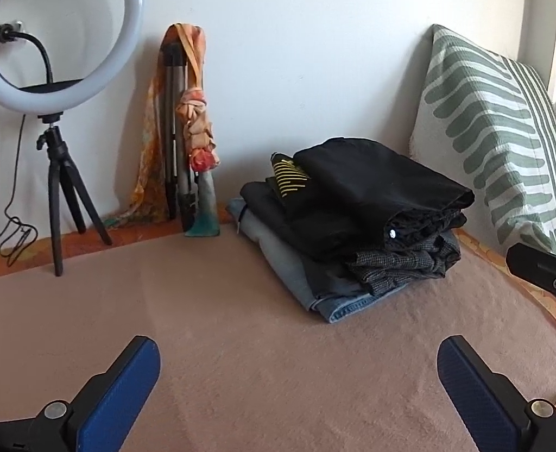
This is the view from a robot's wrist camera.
1. Give the depth of the orange scarf @ 191,120 relative to the camera.
About 435mm
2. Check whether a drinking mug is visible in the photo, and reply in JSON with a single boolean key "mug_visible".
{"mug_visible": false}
3. Please report the distance between the lens and point 110,80.
About 374mm
4. How far is the spot @ 282,401 from where the picture was taken?
About 284mm
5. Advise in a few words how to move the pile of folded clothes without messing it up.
Support from underneath, keep level
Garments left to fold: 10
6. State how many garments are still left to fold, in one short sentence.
There are 10 garments left to fold.
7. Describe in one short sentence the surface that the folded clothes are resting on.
They rest on a flat surface covered with a brownish-pink cloth.
8. The spot @ 282,401 is how far from the orange scarf @ 191,120?
About 364mm
